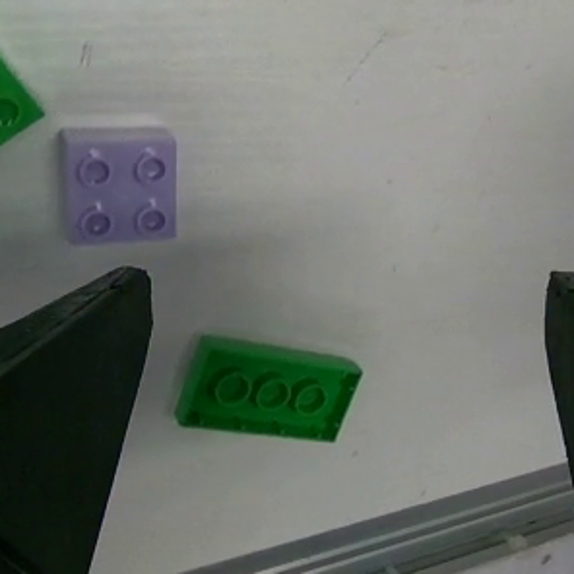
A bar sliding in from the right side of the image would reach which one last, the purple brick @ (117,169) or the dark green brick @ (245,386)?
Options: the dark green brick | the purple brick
the purple brick
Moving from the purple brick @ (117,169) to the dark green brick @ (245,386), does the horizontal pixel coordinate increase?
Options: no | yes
yes
